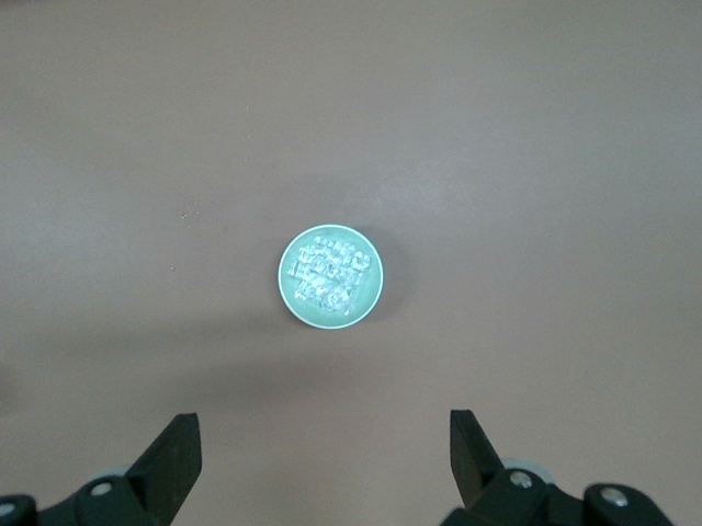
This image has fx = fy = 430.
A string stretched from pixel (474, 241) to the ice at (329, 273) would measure 8.2 in.
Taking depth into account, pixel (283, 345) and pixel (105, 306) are 10.2 in apart.
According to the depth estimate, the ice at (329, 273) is 22.6 in from the camera.
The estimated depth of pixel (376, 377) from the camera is 23.9 in.
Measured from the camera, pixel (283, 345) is 23.8 in away.
